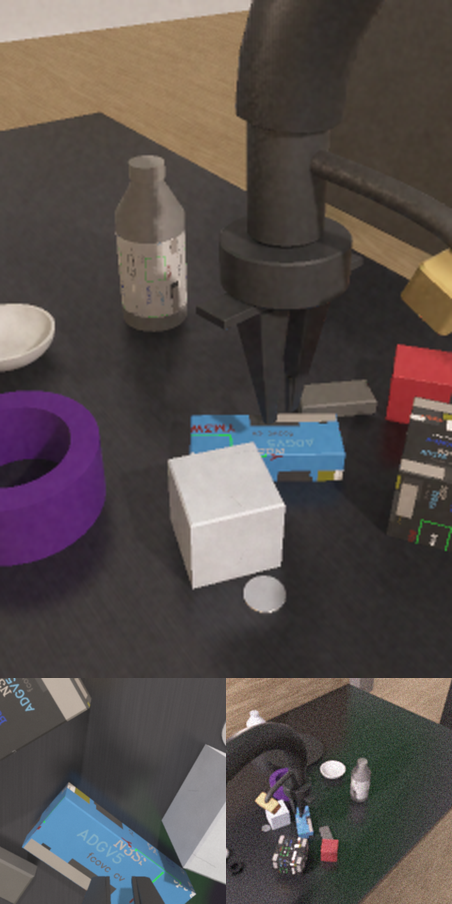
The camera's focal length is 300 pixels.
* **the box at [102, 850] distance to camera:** 18 centimeters
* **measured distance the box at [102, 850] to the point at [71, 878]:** 3 centimeters
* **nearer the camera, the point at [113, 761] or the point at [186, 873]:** The point at [113, 761]
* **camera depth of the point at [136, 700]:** 18 centimeters
